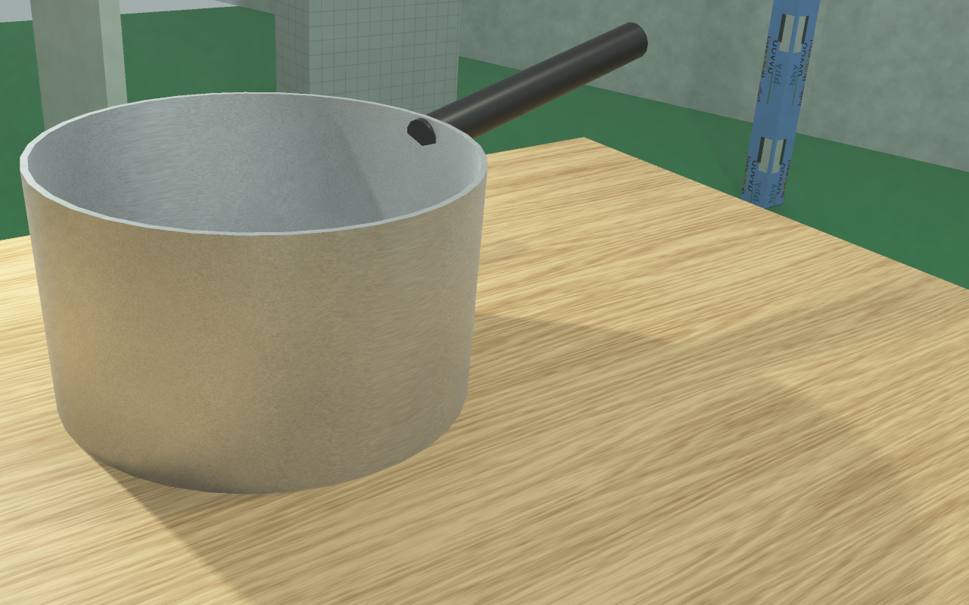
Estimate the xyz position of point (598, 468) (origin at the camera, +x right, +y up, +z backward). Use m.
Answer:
(0.050, -0.073, -0.483)

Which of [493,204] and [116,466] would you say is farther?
[493,204]

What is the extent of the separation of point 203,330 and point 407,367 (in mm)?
86

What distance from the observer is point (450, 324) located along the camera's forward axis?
1.556ft

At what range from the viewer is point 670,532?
444mm

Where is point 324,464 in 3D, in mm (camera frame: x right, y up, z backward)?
(-66, -67, -453)

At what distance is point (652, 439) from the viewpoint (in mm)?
507

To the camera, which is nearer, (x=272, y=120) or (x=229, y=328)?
(x=229, y=328)

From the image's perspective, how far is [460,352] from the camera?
496 millimetres

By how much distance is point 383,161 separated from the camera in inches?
22.74

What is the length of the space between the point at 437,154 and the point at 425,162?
1.2 cm

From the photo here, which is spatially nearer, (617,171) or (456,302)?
(456,302)

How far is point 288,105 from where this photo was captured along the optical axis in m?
0.578

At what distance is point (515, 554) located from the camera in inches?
16.74

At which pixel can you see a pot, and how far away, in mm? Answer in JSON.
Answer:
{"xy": [270, 311], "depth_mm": 415}

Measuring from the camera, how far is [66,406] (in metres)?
0.473

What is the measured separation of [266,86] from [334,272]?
138.67 inches

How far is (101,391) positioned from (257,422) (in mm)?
67
